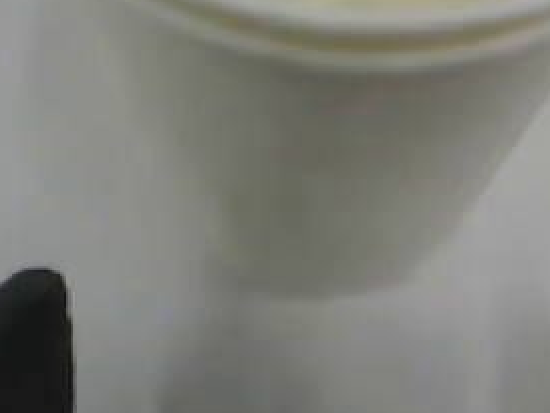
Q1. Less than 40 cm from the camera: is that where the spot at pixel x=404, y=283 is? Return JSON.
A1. {"answer": true}

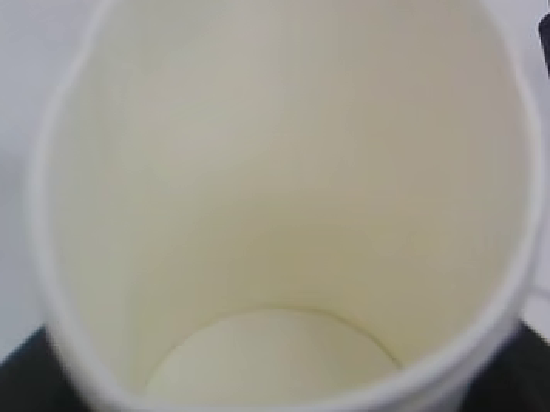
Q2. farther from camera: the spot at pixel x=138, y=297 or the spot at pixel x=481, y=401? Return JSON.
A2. {"answer": "spot at pixel x=138, y=297"}

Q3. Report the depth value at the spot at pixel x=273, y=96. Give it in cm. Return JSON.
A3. {"answer_cm": 12.8}

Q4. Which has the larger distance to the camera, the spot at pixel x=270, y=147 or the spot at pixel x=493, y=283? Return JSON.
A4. {"answer": "spot at pixel x=270, y=147"}

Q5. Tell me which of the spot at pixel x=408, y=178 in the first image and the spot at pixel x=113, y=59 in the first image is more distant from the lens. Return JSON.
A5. {"answer": "spot at pixel x=113, y=59 in the first image"}

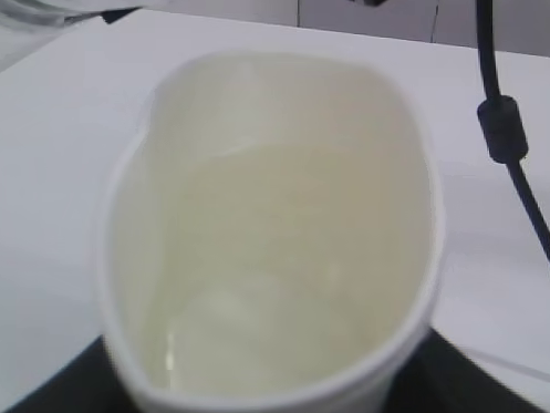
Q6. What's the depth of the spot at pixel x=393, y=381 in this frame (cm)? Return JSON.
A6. {"answer_cm": 10.1}

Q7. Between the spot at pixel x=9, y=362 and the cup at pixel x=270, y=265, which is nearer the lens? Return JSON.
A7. {"answer": "cup at pixel x=270, y=265"}

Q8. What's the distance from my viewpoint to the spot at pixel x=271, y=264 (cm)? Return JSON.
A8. {"answer_cm": 15.0}

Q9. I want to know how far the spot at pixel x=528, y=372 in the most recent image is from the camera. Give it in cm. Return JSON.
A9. {"answer_cm": 29.7}

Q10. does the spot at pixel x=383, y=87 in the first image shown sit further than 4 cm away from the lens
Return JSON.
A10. {"answer": true}

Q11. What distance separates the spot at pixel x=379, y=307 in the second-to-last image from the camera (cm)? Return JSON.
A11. {"answer_cm": 14.9}

